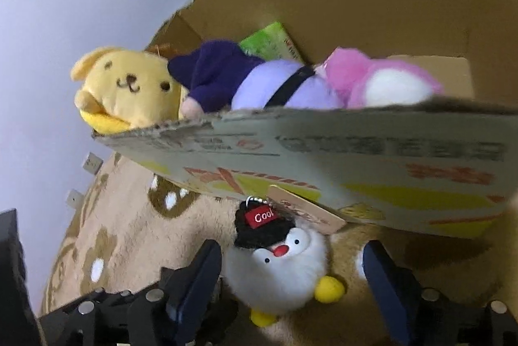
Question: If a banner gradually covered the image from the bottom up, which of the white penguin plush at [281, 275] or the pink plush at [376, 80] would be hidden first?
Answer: the white penguin plush

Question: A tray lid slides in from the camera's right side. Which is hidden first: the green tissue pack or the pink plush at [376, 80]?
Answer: the pink plush

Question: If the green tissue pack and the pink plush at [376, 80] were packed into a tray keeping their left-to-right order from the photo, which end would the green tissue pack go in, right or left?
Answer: left

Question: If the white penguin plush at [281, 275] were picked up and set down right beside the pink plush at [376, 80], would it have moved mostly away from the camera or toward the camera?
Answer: toward the camera

